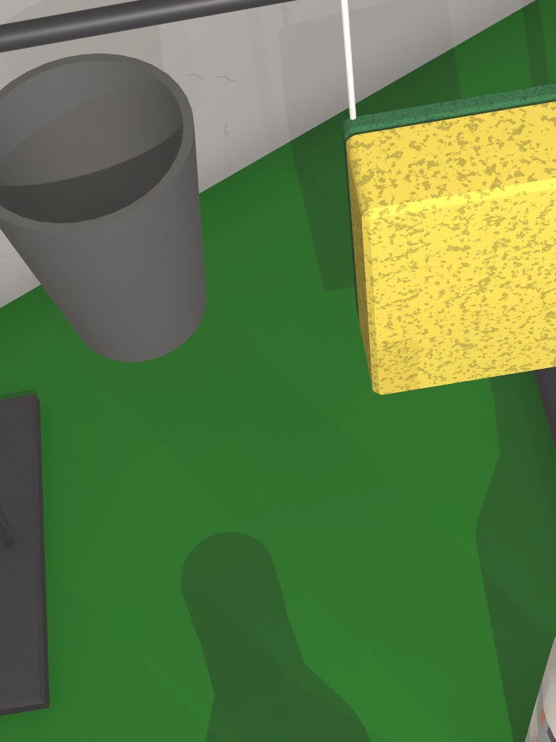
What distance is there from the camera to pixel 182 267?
36.2 cm

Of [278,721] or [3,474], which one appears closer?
[278,721]

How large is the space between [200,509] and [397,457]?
99 millimetres

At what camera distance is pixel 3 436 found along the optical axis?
0.601 metres

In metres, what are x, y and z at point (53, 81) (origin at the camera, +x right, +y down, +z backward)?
(-0.067, -0.086, -0.355)

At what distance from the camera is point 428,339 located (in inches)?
15.63

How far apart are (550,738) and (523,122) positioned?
0.205 m

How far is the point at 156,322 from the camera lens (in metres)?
0.376

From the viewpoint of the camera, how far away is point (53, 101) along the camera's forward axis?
360 millimetres

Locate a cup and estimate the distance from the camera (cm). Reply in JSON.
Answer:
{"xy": [95, 168], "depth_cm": 38.4}

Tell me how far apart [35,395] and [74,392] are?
0.069 feet

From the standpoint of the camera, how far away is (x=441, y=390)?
0.602 metres

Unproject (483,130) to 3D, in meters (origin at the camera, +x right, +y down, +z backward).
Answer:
(0.060, -0.070, -0.348)

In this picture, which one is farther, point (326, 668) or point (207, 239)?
point (207, 239)

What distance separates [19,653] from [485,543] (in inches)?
8.62

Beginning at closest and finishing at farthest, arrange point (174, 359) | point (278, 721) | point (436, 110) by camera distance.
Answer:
point (436, 110)
point (278, 721)
point (174, 359)

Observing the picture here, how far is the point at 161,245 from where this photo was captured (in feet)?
1.124

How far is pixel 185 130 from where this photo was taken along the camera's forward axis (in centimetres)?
33.4
